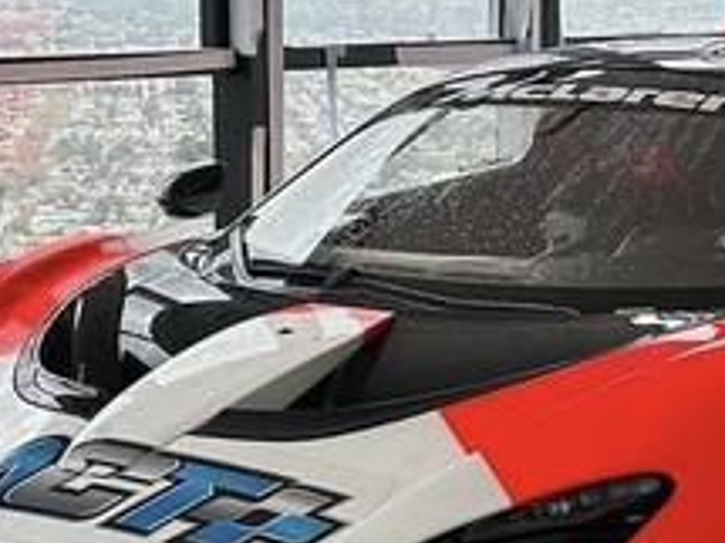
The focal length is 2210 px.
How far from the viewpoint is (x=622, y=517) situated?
2555 millimetres

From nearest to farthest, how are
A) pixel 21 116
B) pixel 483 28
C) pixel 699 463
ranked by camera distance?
pixel 699 463, pixel 21 116, pixel 483 28

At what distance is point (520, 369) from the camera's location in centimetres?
283

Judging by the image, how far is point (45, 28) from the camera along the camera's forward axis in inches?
254

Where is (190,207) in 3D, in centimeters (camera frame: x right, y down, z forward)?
(-31, -11, 397)

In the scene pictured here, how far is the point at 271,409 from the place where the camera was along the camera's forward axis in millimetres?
2820

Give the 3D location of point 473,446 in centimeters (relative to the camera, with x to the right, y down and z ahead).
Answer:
(13, 21, 262)

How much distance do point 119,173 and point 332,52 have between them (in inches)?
37.6

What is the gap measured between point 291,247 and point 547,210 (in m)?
0.43

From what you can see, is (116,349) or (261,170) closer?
(116,349)

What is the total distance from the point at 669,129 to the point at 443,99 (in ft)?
1.80

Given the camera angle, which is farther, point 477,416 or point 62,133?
point 62,133

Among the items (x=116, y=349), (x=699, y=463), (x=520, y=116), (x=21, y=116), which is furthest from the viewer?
(x=21, y=116)

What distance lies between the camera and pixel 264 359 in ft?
9.61

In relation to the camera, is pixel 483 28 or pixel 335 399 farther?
pixel 483 28

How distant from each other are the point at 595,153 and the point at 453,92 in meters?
0.47

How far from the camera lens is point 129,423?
2.81m

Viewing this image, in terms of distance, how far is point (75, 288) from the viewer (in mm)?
3477

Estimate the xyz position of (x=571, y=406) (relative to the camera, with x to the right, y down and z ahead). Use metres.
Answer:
(0.25, 0.16, 2.67)

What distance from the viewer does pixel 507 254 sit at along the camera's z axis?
11.2 feet

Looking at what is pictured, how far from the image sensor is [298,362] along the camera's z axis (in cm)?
291

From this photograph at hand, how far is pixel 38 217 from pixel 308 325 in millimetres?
3590

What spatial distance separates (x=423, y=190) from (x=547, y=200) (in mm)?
265
